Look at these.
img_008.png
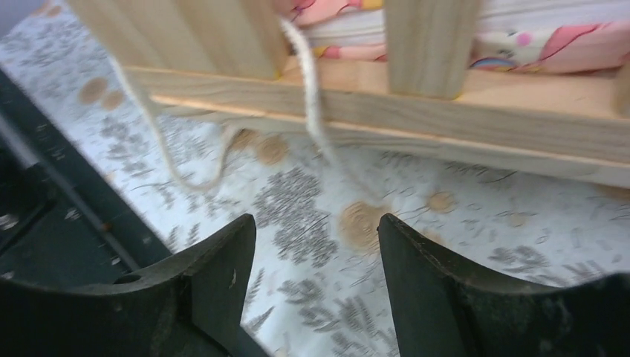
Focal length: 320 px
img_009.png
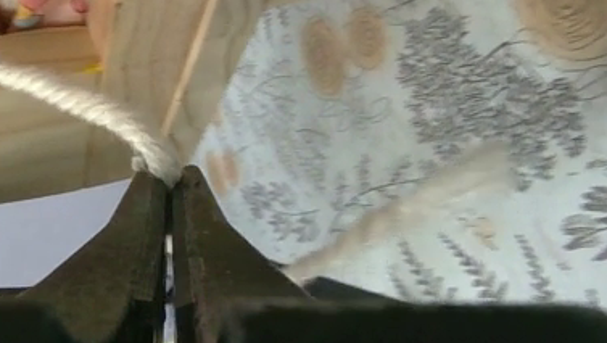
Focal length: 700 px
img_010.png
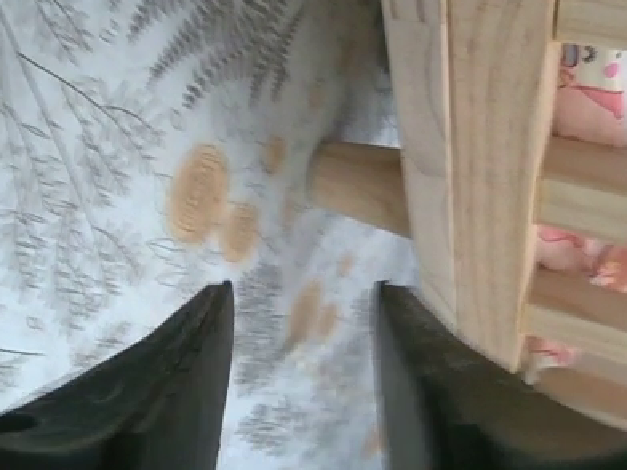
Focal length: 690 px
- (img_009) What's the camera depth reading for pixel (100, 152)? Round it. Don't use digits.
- Nine inches.
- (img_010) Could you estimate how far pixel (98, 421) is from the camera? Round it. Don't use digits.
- Three inches.
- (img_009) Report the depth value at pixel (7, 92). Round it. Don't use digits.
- Seven inches.
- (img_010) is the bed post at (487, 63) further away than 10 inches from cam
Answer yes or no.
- No.
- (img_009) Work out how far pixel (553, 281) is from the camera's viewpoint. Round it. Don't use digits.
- Nine inches.
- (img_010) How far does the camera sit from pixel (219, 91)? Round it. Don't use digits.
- Ten inches.
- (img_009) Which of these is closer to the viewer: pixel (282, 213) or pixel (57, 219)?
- Pixel (282, 213).
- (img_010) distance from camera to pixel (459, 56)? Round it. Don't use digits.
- Seven inches.
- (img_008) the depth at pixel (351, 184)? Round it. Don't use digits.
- Ten inches.
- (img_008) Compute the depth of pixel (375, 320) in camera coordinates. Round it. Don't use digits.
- Eight inches.
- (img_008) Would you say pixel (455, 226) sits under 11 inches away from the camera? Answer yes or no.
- Yes.
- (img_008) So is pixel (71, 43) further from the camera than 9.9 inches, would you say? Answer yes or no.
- Yes.
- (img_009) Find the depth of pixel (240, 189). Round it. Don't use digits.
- Nineteen inches.
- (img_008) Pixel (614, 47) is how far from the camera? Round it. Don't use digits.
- Four inches.
